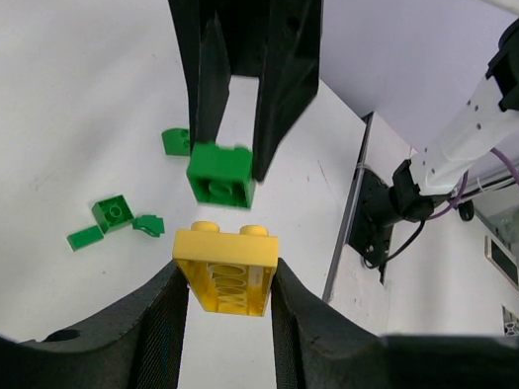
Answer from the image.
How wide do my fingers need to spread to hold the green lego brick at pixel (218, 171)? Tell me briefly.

Somewhere near 33mm.

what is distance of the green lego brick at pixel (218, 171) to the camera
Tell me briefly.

I'd estimate 197mm.

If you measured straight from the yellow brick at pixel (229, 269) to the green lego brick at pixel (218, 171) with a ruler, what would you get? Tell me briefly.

Just about 83mm.

